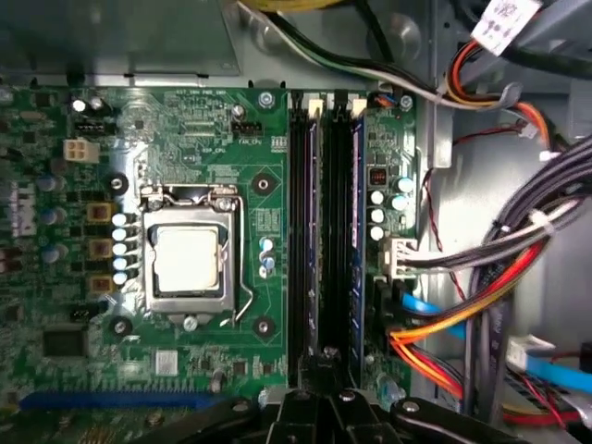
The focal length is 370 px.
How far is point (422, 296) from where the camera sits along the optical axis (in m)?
0.21

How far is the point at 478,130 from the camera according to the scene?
0.21 m

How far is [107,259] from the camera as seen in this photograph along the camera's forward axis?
18.9cm

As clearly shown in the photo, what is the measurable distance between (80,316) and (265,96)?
0.490 ft

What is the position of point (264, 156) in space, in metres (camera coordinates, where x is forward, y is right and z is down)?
(0.190, -0.016, -0.036)

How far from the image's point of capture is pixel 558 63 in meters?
0.13

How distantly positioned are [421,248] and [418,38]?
0.379ft

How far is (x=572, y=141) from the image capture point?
0.15m

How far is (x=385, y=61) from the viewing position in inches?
7.81

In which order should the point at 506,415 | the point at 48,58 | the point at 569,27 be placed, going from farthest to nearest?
the point at 48,58
the point at 506,415
the point at 569,27

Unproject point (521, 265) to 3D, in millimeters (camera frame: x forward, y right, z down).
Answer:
(146, 91, 16)

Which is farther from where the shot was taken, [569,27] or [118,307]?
[118,307]

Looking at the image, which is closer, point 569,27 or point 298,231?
point 569,27

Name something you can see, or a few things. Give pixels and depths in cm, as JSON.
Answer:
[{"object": "processor socket", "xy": [190, 260], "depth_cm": 18.6}]

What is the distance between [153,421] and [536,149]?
254mm

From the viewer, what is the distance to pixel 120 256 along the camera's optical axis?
7.33 inches

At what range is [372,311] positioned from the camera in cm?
18.6

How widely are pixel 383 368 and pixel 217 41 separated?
7.07 inches
